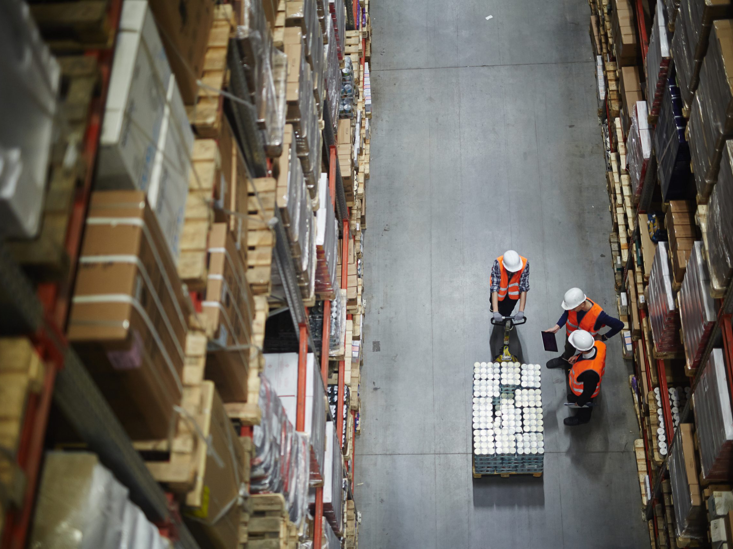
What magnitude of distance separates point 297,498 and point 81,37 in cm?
384

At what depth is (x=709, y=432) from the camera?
6480mm

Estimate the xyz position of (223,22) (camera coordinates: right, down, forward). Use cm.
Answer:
(-81, -143, 421)

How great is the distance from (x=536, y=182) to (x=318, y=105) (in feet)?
16.7

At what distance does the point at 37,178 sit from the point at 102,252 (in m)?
0.52

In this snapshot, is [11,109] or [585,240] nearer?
[11,109]

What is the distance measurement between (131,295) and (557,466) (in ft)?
25.2

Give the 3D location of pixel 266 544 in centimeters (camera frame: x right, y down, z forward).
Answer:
(-63, 170, 469)

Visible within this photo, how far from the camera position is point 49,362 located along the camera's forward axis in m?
2.34

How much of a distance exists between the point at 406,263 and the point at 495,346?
1.88 meters

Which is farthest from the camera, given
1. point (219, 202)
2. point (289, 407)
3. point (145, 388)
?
point (289, 407)

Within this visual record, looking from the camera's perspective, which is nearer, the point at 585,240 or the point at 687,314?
the point at 687,314

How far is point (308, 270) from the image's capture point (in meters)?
6.36

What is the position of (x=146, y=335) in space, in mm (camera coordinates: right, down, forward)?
(-848, 234, 2859)

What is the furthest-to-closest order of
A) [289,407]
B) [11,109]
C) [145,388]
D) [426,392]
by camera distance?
1. [426,392]
2. [289,407]
3. [145,388]
4. [11,109]

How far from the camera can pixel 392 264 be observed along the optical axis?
11.0 m

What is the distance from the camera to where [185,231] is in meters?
3.58

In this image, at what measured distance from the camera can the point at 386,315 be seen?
10570mm

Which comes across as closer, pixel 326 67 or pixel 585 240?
pixel 326 67

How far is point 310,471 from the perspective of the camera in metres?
6.61

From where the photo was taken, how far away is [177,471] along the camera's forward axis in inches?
127

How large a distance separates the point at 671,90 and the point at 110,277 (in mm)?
7107

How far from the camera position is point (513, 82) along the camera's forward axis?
1267 centimetres
